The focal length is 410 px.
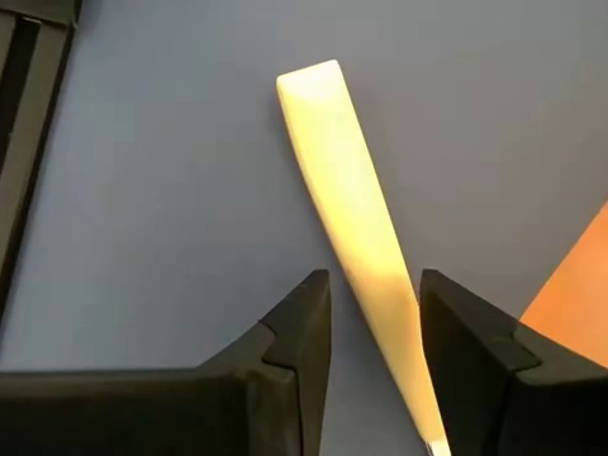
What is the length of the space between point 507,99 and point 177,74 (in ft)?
0.338

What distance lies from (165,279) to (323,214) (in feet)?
0.159

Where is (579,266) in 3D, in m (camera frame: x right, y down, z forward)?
(0.087, 0.012, 0.124)

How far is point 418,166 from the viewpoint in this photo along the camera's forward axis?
126mm

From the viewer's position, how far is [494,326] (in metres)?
0.070

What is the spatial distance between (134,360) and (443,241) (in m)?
0.096

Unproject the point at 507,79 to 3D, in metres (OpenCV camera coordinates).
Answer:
(0.067, -0.049, 0.129)

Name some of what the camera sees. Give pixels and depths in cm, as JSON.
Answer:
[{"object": "table mat", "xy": [160, 164], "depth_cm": 12.1}]

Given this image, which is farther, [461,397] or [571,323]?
[571,323]

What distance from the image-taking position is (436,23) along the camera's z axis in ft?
0.422

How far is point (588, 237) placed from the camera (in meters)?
0.125

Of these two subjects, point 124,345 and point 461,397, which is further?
point 124,345

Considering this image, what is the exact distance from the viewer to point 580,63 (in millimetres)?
131

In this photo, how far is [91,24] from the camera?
0.121m

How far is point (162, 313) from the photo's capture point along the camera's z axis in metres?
0.119

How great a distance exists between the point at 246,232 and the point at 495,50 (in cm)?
10.0

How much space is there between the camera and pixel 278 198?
0.402 feet
